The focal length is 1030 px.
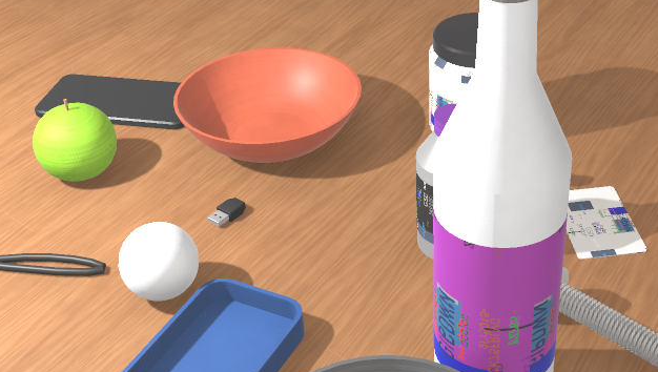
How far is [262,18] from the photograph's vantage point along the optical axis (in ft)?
3.717

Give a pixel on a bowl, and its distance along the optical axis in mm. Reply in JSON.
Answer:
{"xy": [268, 103], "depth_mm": 970}

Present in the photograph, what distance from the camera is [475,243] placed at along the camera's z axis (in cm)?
55.9

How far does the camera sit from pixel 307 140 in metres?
0.853

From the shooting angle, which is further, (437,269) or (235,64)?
(235,64)

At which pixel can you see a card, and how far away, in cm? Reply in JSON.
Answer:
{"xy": [600, 224], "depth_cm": 80.4}

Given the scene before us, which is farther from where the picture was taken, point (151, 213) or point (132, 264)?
point (151, 213)

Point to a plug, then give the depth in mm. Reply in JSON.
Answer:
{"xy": [227, 211], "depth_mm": 833}

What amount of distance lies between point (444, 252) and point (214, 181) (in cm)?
34.6

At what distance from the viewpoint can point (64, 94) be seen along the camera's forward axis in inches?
39.60

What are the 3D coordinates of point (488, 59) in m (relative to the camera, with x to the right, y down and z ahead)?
(0.080, -0.064, 0.518)

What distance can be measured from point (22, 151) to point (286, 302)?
345 millimetres

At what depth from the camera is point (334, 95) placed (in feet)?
3.099

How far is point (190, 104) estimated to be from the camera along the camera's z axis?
92.8cm

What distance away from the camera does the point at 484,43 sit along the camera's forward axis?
1.695 feet

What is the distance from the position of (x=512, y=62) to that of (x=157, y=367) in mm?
338

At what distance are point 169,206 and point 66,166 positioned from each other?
0.091 metres

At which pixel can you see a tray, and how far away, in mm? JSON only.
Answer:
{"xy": [208, 358], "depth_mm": 709}

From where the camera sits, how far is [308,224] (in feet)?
2.719

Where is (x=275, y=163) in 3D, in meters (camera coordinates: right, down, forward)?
(-0.046, -0.020, 0.902)

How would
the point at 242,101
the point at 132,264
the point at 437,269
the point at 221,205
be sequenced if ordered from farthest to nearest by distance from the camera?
1. the point at 242,101
2. the point at 221,205
3. the point at 132,264
4. the point at 437,269
